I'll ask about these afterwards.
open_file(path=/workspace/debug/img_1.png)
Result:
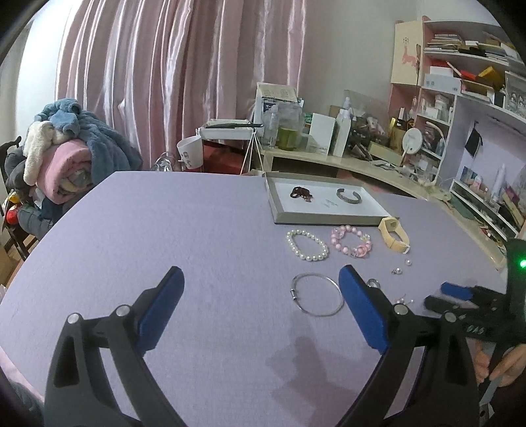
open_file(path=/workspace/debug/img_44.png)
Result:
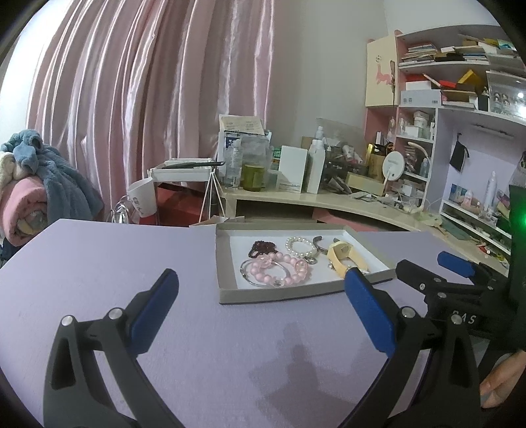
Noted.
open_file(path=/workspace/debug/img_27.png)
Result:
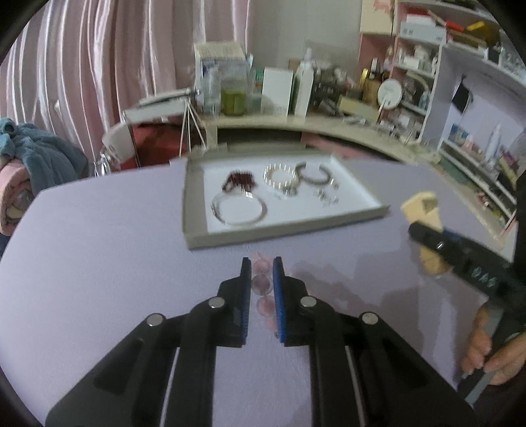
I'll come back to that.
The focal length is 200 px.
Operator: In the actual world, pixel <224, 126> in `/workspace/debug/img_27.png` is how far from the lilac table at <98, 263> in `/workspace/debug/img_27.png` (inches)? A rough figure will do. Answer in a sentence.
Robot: Between pixel <224, 126> in `/workspace/debug/img_27.png` and the lilac table at <98, 263> in `/workspace/debug/img_27.png`, the distance is 21 inches.
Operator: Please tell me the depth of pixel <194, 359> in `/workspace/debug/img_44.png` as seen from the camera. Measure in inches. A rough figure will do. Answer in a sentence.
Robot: The distance between the lens and pixel <194, 359> in `/workspace/debug/img_44.png` is 6 inches.
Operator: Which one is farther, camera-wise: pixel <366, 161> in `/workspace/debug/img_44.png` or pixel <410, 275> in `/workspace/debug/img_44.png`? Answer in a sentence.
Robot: Of pixel <366, 161> in `/workspace/debug/img_44.png` and pixel <410, 275> in `/workspace/debug/img_44.png`, the more remote from the camera is pixel <366, 161> in `/workspace/debug/img_44.png`.
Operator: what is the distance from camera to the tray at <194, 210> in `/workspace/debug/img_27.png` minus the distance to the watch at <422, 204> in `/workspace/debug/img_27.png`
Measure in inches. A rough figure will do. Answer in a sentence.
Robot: From the viewpoint, the tray at <194, 210> in `/workspace/debug/img_27.png` is farther than the watch at <422, 204> in `/workspace/debug/img_27.png` by approximately 5 inches.
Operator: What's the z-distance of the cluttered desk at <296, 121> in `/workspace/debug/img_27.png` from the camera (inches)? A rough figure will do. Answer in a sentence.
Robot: The estimated depth of the cluttered desk at <296, 121> in `/workspace/debug/img_27.png` from the camera is 27 inches.
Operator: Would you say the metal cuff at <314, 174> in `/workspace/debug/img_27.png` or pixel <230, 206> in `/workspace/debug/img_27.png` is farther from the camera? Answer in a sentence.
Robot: Looking at the metal cuff at <314, 174> in `/workspace/debug/img_27.png` and pixel <230, 206> in `/workspace/debug/img_27.png`, the one further back is the metal cuff at <314, 174> in `/workspace/debug/img_27.png`.
